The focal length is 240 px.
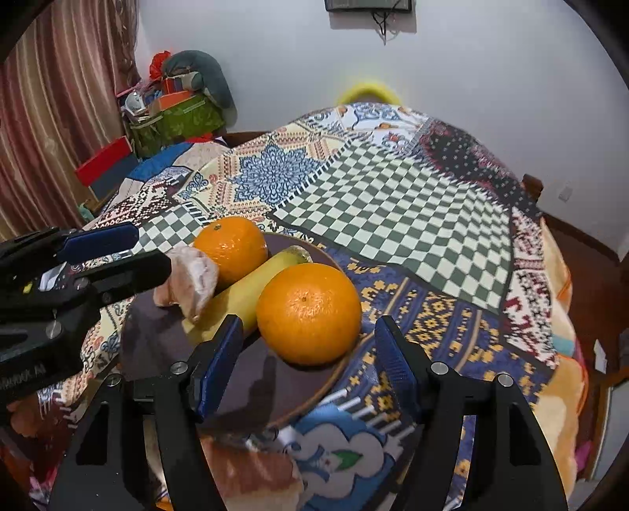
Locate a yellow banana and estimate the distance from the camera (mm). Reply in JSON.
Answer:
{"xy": [251, 291], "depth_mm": 166}

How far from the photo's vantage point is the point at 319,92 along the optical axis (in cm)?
109.0

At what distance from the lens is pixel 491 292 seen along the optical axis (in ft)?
0.58

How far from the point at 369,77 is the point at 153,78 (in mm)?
1524

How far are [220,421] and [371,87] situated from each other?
132.8cm

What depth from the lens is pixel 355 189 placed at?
28.7cm

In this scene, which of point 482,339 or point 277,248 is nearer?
point 482,339

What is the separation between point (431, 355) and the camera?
0.14 metres

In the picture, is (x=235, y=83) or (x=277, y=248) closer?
(x=277, y=248)

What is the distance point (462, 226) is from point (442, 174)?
0.389 feet

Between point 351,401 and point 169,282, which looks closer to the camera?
point 351,401

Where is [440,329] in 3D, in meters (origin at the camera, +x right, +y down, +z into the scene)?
(0.097, 0.050, 0.154)

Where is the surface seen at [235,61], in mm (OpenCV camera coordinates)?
(-438, -1210, 1065)

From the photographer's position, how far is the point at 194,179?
13.26 inches

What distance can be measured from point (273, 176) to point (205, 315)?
0.25 metres

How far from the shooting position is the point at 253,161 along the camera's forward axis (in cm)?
36.0

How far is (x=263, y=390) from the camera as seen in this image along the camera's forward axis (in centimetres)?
13.6

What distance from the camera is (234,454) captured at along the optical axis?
0.11m
